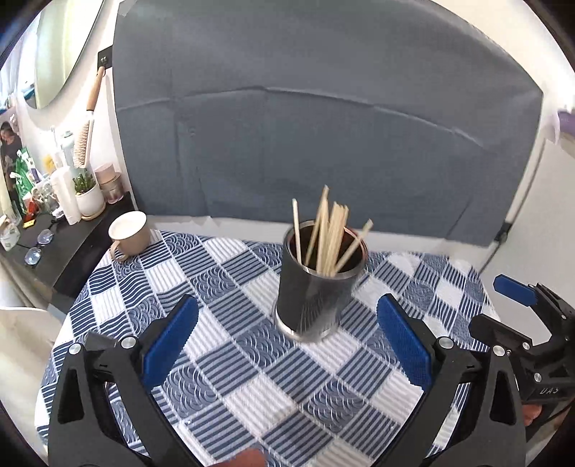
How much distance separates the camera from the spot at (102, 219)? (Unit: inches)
16.2 in

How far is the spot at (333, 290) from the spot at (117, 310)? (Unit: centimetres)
38.5 cm

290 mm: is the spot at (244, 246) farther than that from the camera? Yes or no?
yes

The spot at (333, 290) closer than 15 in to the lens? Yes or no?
yes

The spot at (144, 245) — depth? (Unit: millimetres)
426 mm

